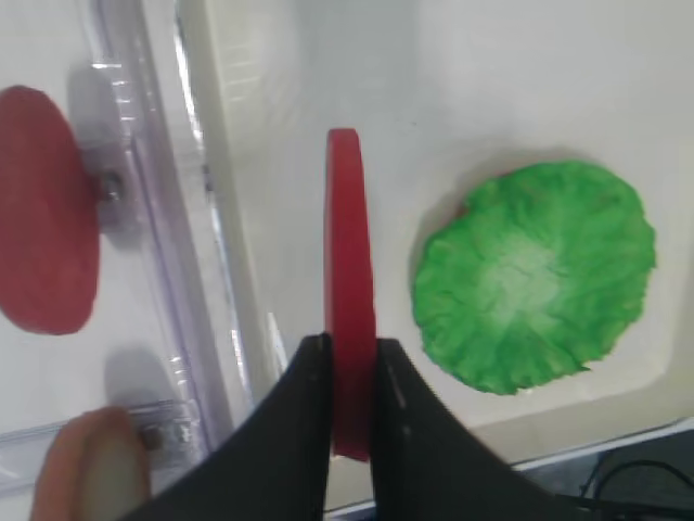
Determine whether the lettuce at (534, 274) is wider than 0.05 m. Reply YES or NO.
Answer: YES
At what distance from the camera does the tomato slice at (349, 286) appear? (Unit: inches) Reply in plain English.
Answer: The tomato slice at (349, 286) appears at a camera distance of 3.9 in.
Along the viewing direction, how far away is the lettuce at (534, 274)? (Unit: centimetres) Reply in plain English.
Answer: Along the camera's viewing axis, the lettuce at (534, 274) is 24.9 cm out.
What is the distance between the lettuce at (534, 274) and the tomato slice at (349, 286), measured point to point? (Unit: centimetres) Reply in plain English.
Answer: Going straight from the lettuce at (534, 274) to the tomato slice at (349, 286) covers 17.3 cm.
